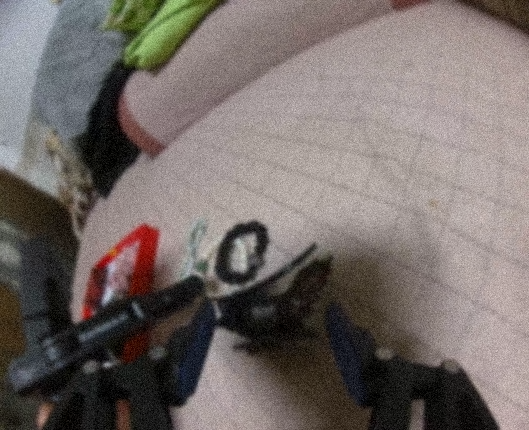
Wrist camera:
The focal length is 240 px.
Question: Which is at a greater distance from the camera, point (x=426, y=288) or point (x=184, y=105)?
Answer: Point (x=184, y=105)

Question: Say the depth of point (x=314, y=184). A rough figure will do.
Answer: 199 millimeters

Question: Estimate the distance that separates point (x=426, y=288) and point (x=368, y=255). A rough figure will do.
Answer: 45 millimeters

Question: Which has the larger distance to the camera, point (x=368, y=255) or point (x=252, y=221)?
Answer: Point (x=252, y=221)

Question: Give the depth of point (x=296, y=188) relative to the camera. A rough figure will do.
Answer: 210 millimeters

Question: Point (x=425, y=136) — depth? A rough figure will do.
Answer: 149 millimeters

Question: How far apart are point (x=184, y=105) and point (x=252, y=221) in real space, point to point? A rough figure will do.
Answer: 408 millimeters

